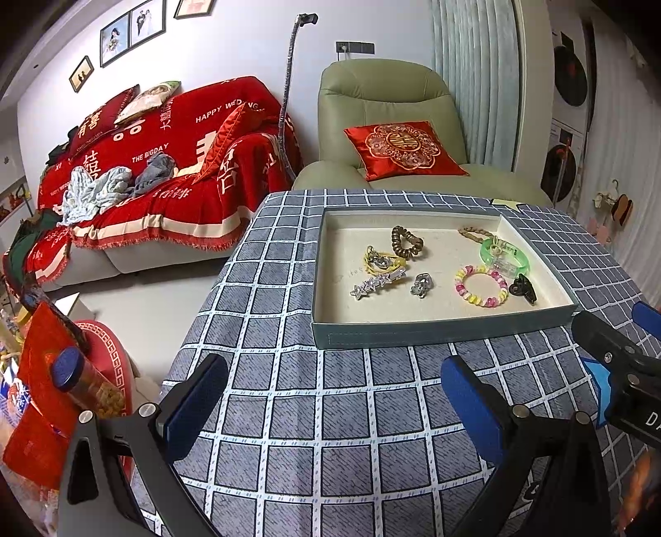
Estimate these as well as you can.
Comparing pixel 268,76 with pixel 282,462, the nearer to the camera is pixel 282,462.
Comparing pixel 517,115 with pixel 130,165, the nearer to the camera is pixel 517,115.
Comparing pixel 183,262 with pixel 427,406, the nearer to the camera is pixel 427,406.
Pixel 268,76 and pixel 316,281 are 169.9 centimeters apart.
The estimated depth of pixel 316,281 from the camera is 23.0 centimeters.
